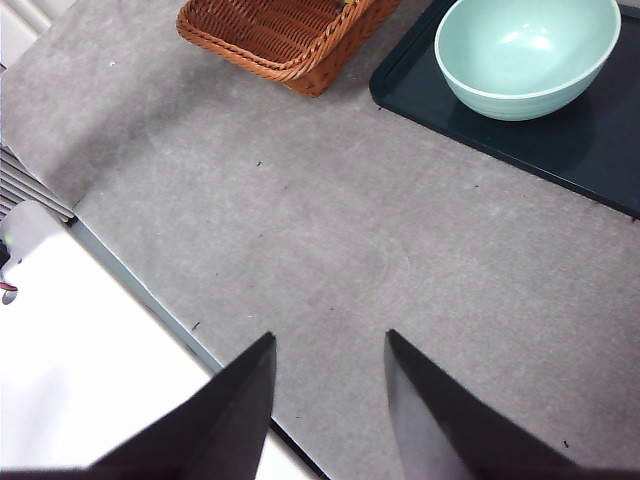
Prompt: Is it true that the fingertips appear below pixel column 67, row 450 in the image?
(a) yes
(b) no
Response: b

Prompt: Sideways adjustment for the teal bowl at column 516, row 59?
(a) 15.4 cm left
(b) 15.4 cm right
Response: b

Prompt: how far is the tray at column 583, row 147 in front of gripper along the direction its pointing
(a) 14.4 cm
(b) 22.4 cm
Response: b

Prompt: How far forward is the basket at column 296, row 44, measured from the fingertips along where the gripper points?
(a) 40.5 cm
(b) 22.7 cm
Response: a

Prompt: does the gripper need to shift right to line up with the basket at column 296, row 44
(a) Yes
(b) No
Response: b

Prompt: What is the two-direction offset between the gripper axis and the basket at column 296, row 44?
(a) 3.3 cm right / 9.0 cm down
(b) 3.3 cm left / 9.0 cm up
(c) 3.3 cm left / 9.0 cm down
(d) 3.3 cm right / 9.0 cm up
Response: b

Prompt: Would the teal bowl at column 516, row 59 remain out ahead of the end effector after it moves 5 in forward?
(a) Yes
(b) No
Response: a

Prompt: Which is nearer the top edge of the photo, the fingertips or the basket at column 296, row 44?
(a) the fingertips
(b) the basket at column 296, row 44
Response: b

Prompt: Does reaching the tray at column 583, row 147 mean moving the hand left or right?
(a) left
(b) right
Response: b

